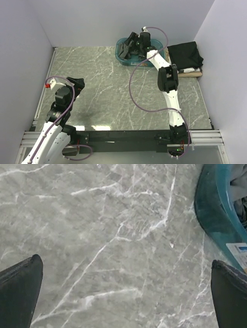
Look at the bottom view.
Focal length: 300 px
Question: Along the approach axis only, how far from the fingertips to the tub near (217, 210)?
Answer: 26.7cm

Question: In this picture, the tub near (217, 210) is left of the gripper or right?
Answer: Right

